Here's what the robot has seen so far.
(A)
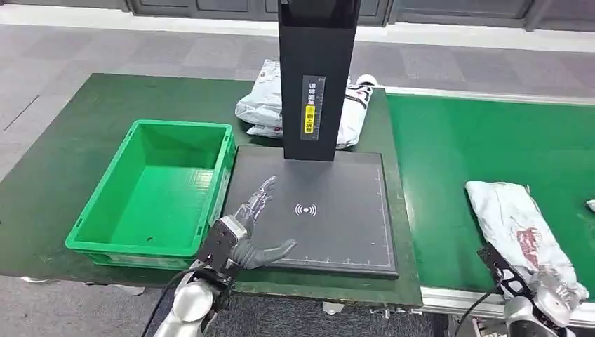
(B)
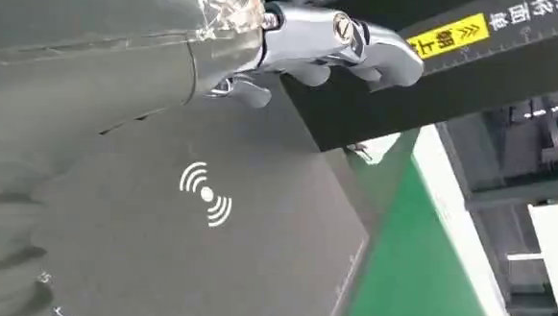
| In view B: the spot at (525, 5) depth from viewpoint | 31 centimetres. |
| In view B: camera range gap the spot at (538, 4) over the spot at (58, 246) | 6 centimetres. |
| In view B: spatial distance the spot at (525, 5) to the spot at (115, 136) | 31 centimetres. |
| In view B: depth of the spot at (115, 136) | 28 centimetres. |
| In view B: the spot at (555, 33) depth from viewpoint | 31 centimetres. |
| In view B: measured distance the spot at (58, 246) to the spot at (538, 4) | 36 centimetres. |
